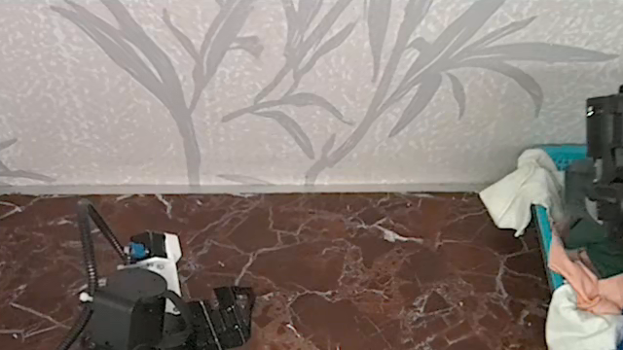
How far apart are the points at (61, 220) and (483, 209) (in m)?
0.69
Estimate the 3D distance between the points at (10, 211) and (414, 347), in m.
0.71
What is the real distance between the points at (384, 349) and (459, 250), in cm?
24.0
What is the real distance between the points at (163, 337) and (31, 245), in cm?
56.1
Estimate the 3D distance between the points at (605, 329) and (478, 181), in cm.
43.0
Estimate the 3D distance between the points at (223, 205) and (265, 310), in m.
0.24
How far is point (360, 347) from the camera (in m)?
1.05
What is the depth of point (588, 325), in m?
0.94
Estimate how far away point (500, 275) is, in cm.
113.4
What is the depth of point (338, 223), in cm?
120.5
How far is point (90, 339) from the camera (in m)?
0.66
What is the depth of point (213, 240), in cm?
117.4
